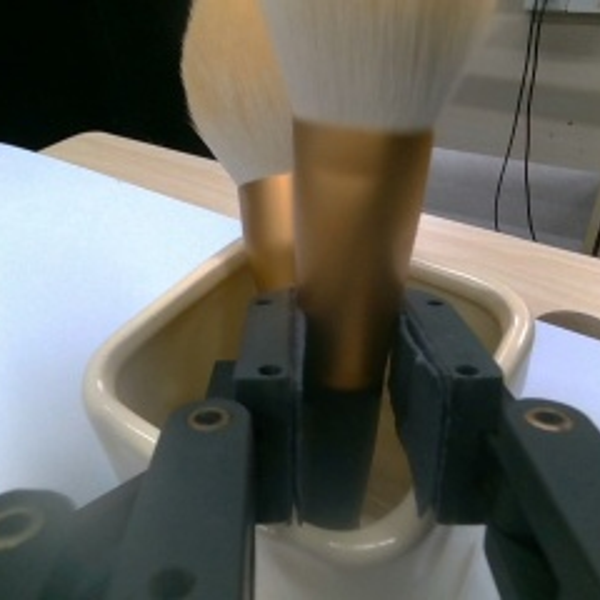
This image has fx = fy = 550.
- Suppose I flip the picture like a mirror. Where does the copper ferrule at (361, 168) land relative to the cream square cup: left or right?
- left
- If the image were flipped top-to-bottom, would the cream square cup lie to the left or right of the copper ferrule?
- left
- If something moved straight from the lens to each object at the same pace, which trip, to the copper ferrule or the cream square cup, would be slower?
- the cream square cup
